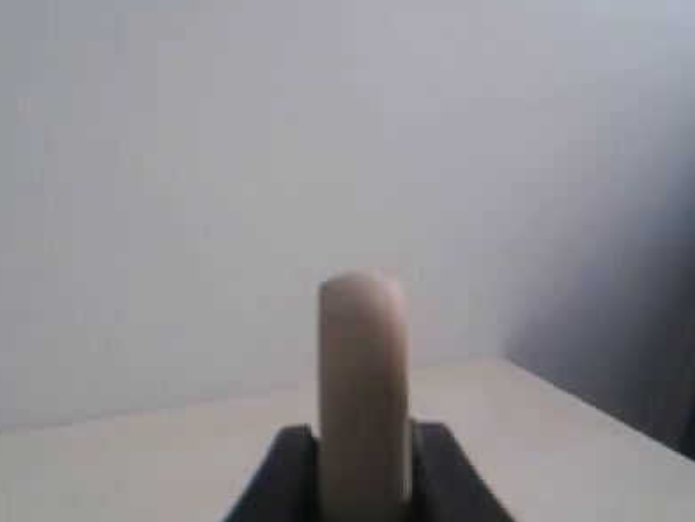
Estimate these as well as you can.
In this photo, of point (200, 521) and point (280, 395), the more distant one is point (280, 395).
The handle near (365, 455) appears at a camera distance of 9.5 centimeters.
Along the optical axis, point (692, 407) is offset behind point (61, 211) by 89.8 centimeters.
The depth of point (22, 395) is 53.4 centimeters.
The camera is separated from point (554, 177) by 88.1 centimeters.
